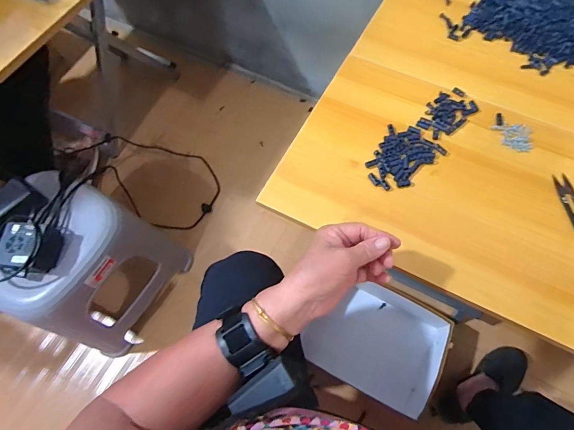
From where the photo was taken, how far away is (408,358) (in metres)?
0.802

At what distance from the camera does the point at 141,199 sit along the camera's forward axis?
0.980 metres

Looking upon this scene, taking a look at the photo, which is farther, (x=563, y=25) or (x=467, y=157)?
(x=563, y=25)

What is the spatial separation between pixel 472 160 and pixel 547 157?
0.097 m

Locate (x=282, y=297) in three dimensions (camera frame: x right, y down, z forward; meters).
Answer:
(-0.003, 0.074, 0.322)

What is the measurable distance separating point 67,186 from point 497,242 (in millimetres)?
724

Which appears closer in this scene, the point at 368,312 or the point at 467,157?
the point at 467,157

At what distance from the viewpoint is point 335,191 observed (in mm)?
466

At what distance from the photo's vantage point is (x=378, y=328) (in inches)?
32.72

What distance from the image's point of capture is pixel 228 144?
3.673 ft

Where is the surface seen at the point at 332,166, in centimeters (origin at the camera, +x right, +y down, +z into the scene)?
(6.1, -6.4, 47.2)

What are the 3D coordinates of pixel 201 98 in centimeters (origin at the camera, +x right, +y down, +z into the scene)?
(-27.3, -37.4, 117.5)

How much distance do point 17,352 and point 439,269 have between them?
2.999ft

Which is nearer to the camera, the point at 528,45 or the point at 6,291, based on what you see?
the point at 528,45

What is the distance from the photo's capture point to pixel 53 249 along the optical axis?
2.042 feet

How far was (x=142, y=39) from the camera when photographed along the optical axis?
1.301 metres

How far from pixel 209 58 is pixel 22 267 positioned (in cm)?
81.7

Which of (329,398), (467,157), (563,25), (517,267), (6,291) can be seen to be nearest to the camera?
(517,267)

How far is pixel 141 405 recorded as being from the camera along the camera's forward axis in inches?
12.38

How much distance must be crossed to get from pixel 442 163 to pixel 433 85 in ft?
0.430

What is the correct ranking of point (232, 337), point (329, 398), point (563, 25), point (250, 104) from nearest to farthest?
1. point (232, 337)
2. point (563, 25)
3. point (329, 398)
4. point (250, 104)

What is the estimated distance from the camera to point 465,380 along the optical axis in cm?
71.6

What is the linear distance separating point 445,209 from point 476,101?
0.173m
